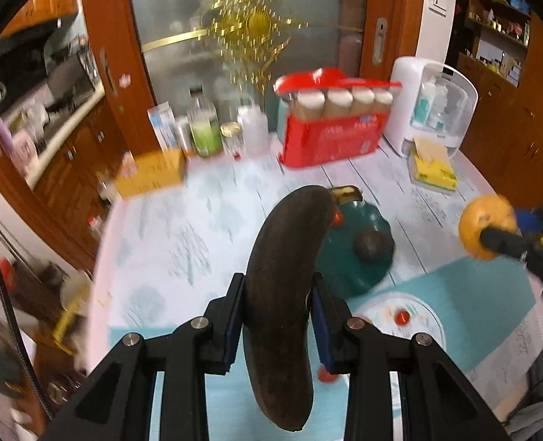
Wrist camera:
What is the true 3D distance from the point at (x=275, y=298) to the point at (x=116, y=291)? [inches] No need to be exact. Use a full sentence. The vector from the point at (x=275, y=298) to the point at (x=116, y=291) has a length of 17 inches.
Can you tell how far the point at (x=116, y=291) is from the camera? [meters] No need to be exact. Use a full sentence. The point at (x=116, y=291) sits 0.37 meters from the camera.
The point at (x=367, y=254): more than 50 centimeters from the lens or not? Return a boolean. False
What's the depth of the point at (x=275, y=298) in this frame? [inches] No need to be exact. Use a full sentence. The distance from the camera to the point at (x=275, y=298) is 4 inches.
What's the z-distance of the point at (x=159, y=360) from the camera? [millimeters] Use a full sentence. The point at (x=159, y=360) has a depth from the camera of 64 millimeters.
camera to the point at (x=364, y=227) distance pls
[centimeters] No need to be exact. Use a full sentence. In this image, the depth of the point at (x=364, y=227) is roughly 43 centimeters.
